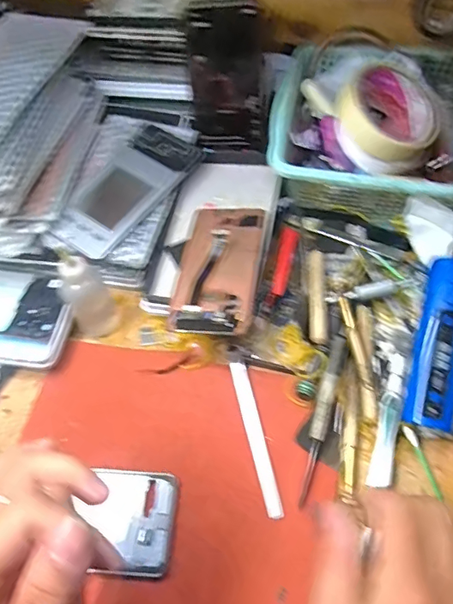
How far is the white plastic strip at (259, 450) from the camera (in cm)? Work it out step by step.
Edges: (236, 362), (277, 520)
Real span across the view: about 12.5 cm
Span in pixels = sqrt((277 - 236)^2 + (520 - 362)^2) = 163 px
Focal length: about 480 px
Depth = focal length * real span / span in pixels = 480 * 12.5 / 163 = 36.8 cm
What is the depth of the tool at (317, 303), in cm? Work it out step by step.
Edges: (316, 249), (319, 345)
Real span across the view: about 8.3 cm
Span in pixels = sqrt((319 - 316)^2 + (345 - 249)^2) = 96 px
Depth = focal length * real span / span in pixels = 480 * 8.3 / 96 = 41.5 cm
